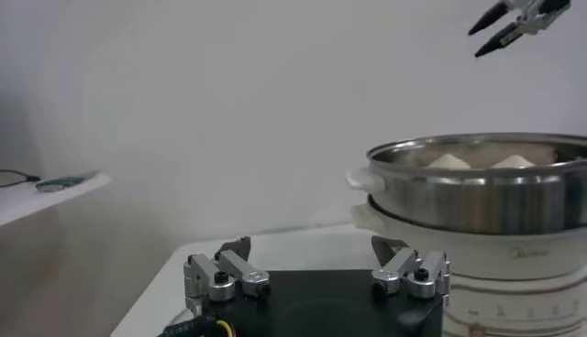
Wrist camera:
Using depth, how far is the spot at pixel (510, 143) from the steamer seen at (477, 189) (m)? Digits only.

0.270

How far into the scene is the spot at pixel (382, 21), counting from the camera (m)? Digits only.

0.681

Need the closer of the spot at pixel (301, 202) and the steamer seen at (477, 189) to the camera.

steamer seen at (477, 189)

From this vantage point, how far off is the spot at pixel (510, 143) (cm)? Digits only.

50.6

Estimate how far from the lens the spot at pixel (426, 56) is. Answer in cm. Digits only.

70.1

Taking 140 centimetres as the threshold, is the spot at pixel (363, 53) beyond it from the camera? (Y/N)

N

